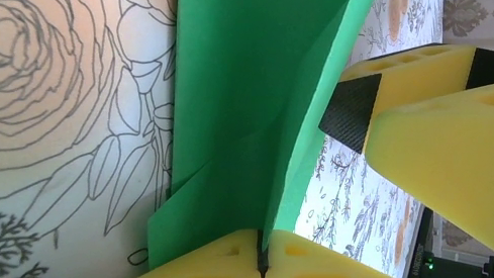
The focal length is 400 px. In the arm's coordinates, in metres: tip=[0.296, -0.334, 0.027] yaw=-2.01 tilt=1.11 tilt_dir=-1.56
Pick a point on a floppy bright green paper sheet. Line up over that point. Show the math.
Floppy bright green paper sheet: pixel (262, 13)
Going straight down, the gripper lands at: (219, 239)
Gap right in the picture ≈ 0.000 m
Gap up in the picture ≈ 0.055 m
Picture right, in the arm's axes = (cos(yaw), sin(yaw)) = (cos(-2.01), sin(-2.01)) = (-0.425, -0.905)
Picture up, in the arm's axes = (-sin(yaw), cos(yaw)) = (0.905, -0.425)
Move = gap right · picture right + gap up · picture up = 0.000 · (-0.425, -0.905) + 0.055 · (0.905, -0.425) = (0.050, -0.023) m
Target = tip + move = (0.296, -0.334) + (0.050, -0.023) = (0.346, -0.357) m
Length of the move = √(0.050² + (-0.023)²) = 0.055 m
Lined up already (within 0.02 m)? 0.055 ≥ 0.02, so no
